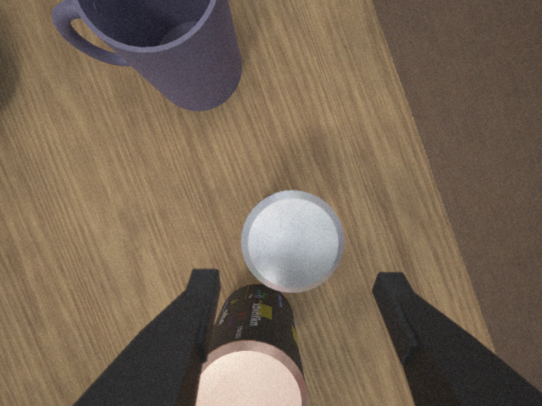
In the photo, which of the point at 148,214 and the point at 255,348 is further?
the point at 148,214

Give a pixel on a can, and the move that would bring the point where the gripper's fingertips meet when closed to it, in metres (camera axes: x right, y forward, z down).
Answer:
(292, 241), offset (0.000, 0.023, -0.013)

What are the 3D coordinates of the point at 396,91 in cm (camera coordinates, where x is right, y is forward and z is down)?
(12.3, 26.1, -10.9)

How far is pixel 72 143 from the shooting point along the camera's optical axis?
26.4 centimetres

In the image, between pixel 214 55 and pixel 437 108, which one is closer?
pixel 214 55

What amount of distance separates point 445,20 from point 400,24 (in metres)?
0.16

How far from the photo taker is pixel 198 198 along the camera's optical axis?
0.27m

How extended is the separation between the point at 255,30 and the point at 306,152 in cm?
12.9

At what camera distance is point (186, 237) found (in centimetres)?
26.8

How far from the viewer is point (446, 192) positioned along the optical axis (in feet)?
3.11

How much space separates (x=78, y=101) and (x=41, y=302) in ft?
0.68

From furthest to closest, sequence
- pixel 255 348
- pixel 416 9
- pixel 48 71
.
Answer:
pixel 416 9 > pixel 48 71 > pixel 255 348

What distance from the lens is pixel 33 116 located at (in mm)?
263

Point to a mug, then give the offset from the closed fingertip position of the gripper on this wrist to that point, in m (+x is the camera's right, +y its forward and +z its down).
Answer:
(173,66), offset (-0.074, 0.061, -0.120)

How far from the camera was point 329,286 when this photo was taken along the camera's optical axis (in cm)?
26.9

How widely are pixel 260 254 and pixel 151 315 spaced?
7.94 inches

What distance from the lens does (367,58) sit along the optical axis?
260 millimetres

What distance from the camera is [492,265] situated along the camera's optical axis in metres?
0.96

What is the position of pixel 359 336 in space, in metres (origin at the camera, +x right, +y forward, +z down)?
(0.090, 0.271, 0.136)
